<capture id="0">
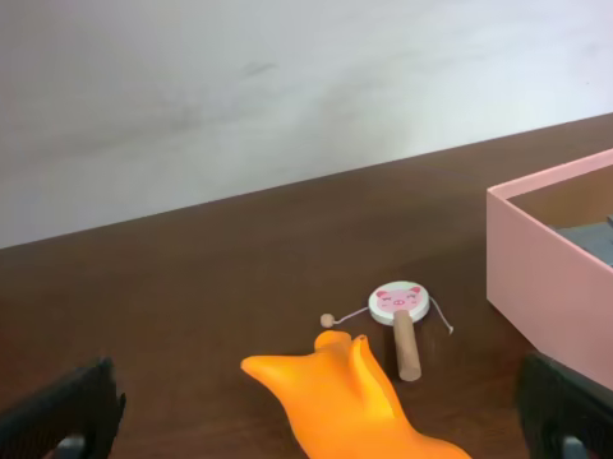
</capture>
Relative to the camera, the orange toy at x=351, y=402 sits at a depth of eight inches.
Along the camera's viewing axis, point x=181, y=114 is twenty-three inches out.
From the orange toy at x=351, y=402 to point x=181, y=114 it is nineteen inches.
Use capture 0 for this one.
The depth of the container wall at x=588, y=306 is nine inches.
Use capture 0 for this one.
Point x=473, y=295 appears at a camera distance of thirteen inches.
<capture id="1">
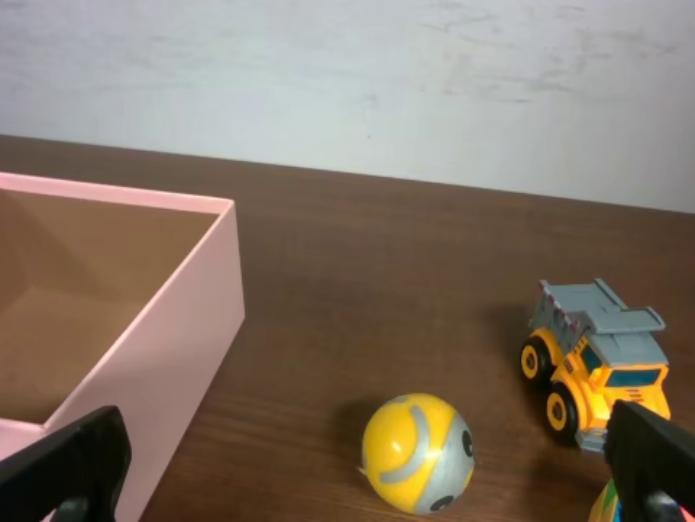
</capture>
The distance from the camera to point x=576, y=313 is eleven inches.
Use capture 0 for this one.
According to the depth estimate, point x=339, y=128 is twenty-three inches from the camera.
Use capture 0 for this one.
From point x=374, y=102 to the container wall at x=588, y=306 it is seventeen inches.
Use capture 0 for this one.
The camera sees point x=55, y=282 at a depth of twenty-one inches.
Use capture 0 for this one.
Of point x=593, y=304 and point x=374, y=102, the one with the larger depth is point x=374, y=102.
